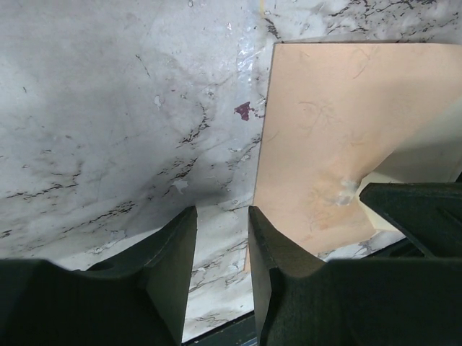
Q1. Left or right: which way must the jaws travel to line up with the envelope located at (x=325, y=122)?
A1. Right

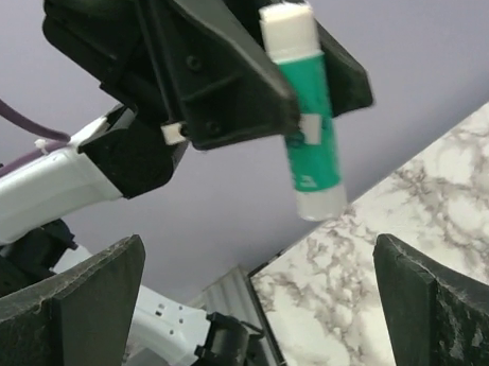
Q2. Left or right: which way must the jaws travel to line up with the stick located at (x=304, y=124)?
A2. Right

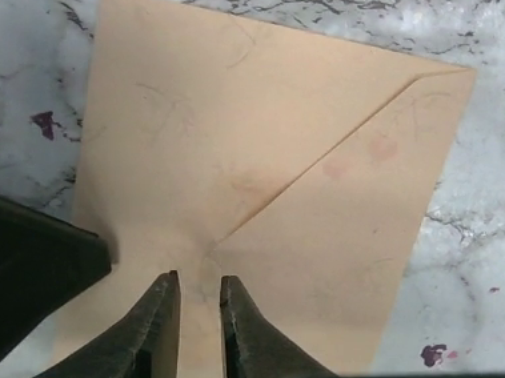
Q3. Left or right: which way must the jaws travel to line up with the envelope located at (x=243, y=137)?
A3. Right

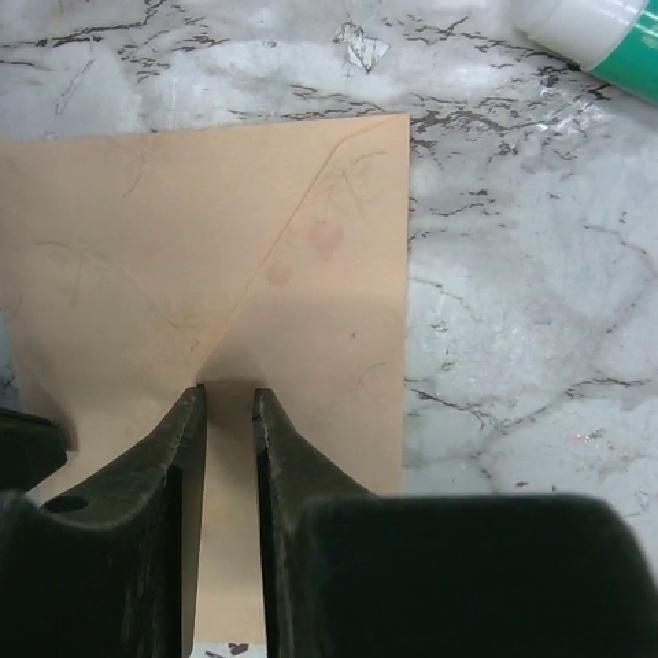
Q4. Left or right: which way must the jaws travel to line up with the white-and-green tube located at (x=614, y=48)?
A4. Right

